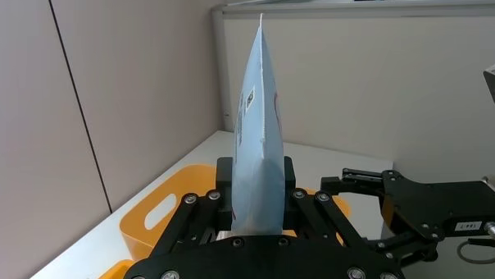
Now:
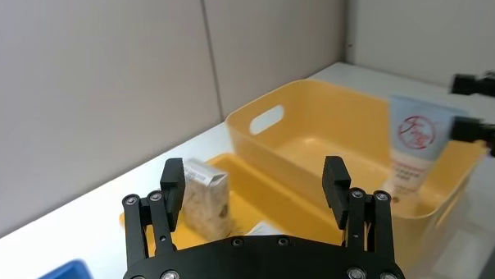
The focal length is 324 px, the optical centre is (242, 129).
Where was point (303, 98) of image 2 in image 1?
[193, 182]
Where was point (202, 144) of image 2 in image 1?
[90, 246]
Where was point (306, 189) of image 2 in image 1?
out of view
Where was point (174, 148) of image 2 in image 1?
[59, 255]
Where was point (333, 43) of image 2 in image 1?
[211, 115]
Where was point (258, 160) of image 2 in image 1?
hidden
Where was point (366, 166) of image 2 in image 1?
hidden
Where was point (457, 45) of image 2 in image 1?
[312, 113]
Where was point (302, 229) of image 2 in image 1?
out of view
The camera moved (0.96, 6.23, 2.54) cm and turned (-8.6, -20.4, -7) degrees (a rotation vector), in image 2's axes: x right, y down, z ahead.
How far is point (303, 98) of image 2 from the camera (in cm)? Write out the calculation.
Same point in image 1: (193, 182)
Lens distortion: small
Corrected for the turn = (193, 182) rotated by (8.6, 20.4, 7) degrees = (306, 134)
Parallax in y = 134 - 98 = 36 px
Pixels from centre = 134 - 129 = 5 px
Depth = (focal length × move down - pixels from centre × move ahead) / parallax = (324 × 6.23 - 5 × 2.54) / 36 = (2018.52 - 12.7) / 36 = 2005.82 / 36 = 55.7 cm
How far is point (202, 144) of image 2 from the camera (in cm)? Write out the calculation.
Same point in image 1: (90, 246)
Lens distortion: small
Corrected for the turn = (90, 246) rotated by (8.6, 20.4, 7) degrees = (210, 175)
Parallax in y = 175 - 144 = 31 px
Pixels from centre = 175 - 129 = 46 px
Depth = (focal length × move down - pixels from centre × move ahead) / parallax = (324 × 6.23 - 46 × 2.54) / 31 = (2018.52 - 116.84) / 31 = 1901.68 / 31 = 61.3 cm
